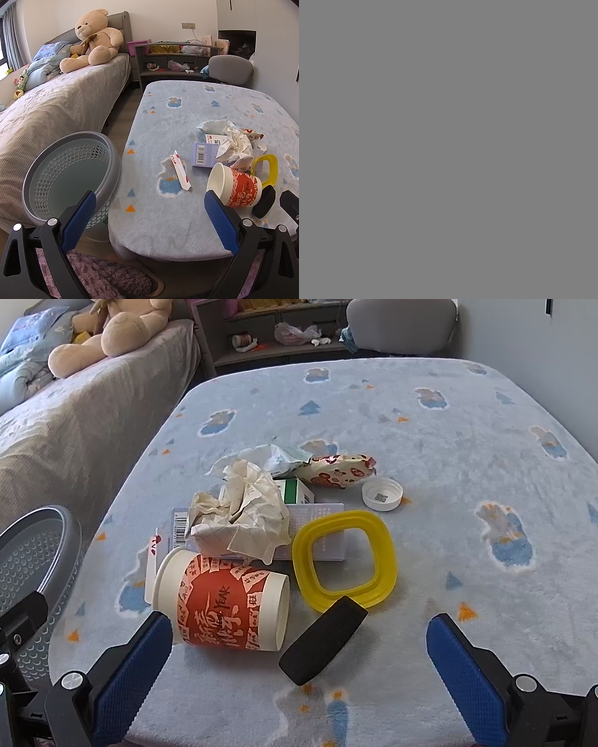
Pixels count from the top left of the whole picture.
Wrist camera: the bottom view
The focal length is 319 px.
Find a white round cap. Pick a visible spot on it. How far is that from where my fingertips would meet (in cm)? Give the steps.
Where the fingertips would meet: at (303, 614), depth: about 12.9 cm
White round cap: at (382, 495), depth: about 31.1 cm
Ahead = object depth - fingertip depth = 31.1 - 12.9 = 18.2 cm
Right of the fingertips: about 8.0 cm
Down from the fingertips: about -6.8 cm
Total distance = sqrt(ahead^2 + right^2 + down^2) = sqrt(18.2^2 + 8.0^2 + (-6.8)^2) = 21.0 cm
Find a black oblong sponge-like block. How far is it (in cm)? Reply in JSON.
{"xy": [323, 641], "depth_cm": 18.2}
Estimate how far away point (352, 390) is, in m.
0.50
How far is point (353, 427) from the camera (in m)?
0.41
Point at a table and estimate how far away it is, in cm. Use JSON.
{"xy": [533, 470], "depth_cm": 31.1}
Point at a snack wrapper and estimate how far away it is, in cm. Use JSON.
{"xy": [336, 473], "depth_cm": 29.4}
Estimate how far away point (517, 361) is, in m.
0.52
